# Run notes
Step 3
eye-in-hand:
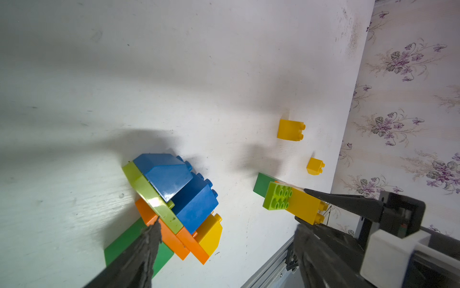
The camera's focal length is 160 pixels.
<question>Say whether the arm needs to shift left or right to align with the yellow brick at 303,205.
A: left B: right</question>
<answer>B</answer>
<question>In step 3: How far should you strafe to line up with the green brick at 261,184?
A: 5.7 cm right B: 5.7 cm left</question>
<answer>A</answer>
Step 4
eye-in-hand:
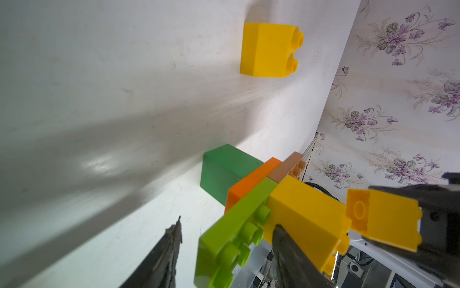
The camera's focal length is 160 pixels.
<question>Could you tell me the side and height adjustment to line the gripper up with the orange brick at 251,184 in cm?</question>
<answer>1.6 cm right, then 1.6 cm up</answer>
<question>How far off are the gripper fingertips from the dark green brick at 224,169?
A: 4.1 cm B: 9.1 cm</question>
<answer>A</answer>
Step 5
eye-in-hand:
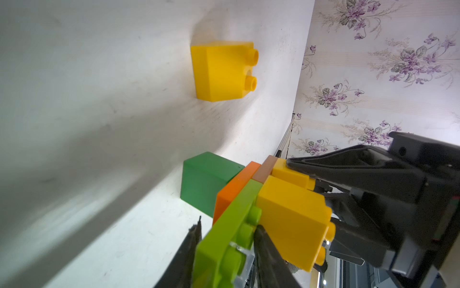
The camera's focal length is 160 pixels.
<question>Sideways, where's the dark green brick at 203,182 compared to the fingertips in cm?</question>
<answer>1.7 cm left</answer>
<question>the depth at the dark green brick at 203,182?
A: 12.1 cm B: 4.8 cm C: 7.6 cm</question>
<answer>A</answer>
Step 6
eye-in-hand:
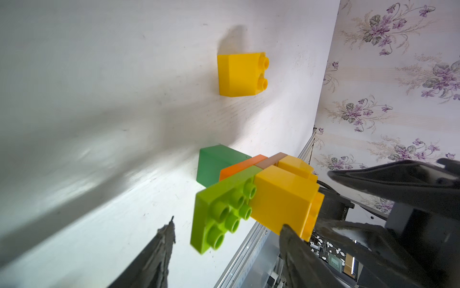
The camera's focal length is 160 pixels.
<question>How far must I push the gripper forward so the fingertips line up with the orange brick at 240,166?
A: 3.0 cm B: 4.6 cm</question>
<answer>B</answer>
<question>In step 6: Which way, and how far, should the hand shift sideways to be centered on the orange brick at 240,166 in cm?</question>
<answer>1.1 cm right</answer>
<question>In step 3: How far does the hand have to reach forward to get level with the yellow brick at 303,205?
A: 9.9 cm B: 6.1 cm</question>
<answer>A</answer>
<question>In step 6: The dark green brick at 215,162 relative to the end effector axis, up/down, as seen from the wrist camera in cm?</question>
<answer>0.9 cm up</answer>
